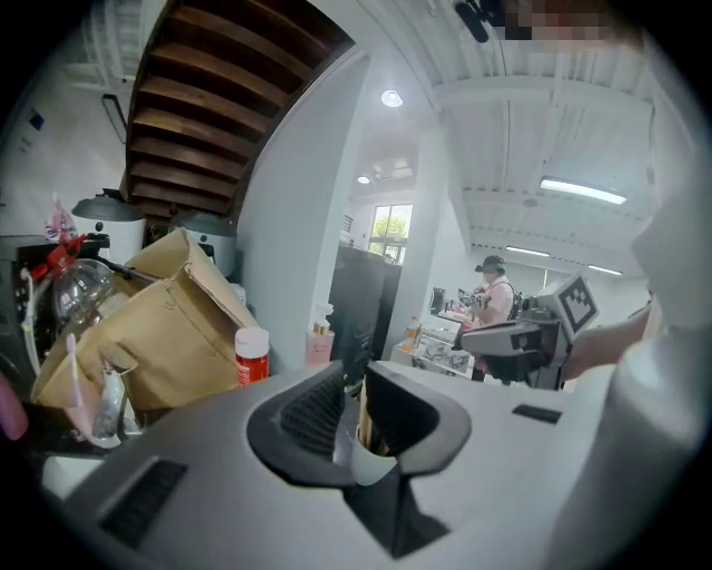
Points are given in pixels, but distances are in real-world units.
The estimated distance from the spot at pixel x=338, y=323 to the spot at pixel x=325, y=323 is 63 cm.
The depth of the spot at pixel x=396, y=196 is 523 cm.
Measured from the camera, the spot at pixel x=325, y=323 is 40 cm away.
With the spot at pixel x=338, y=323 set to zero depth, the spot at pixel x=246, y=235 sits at 49 cm.
